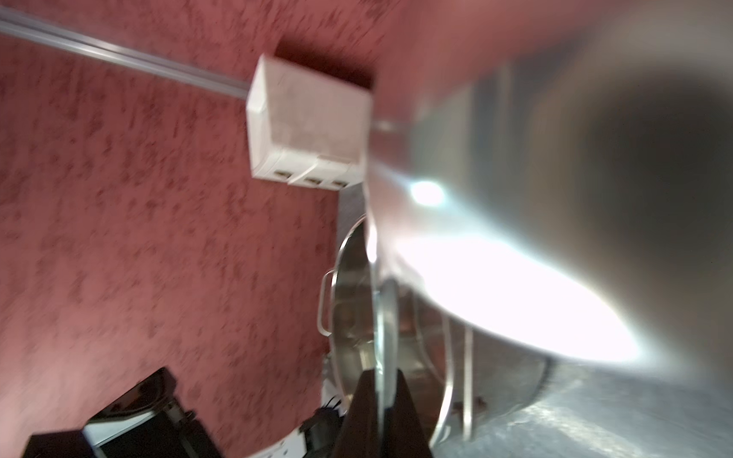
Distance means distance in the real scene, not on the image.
Calculate the distance from point (74, 363) to point (100, 354). Roughly is fine. 4 centimeters
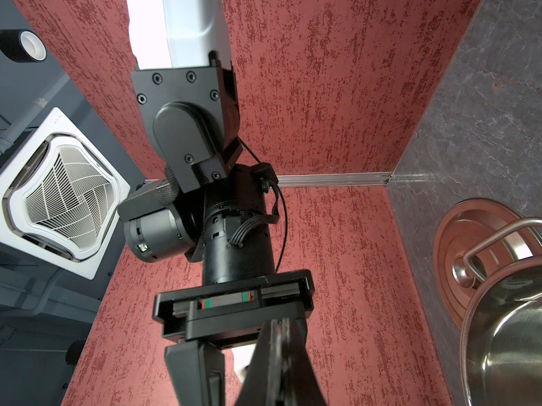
Calculate the distance from point (326, 215) to point (432, 115). Roughly is fine. 42 centimeters
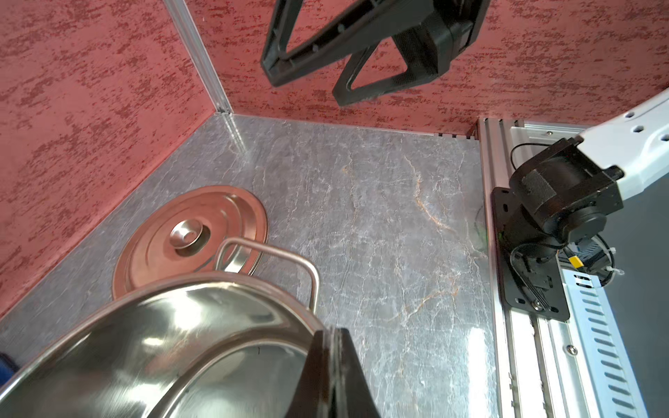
Calculate the distance from point (508, 252) to point (553, 191). Roughly is fine. 13 centimeters
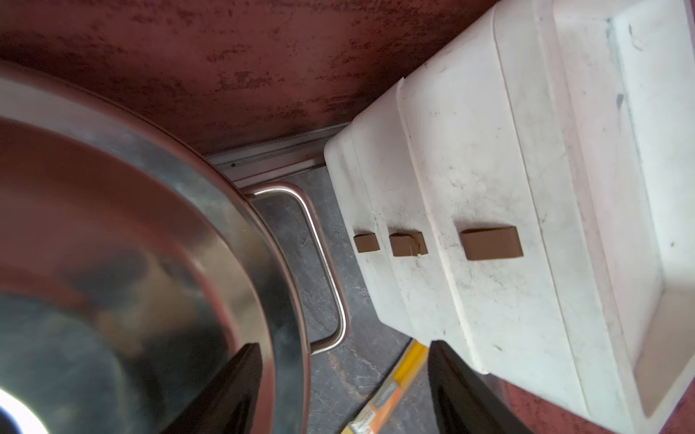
Calculate the distance from point (403, 60) to point (609, 91). Roughly is fine. 17 centimeters
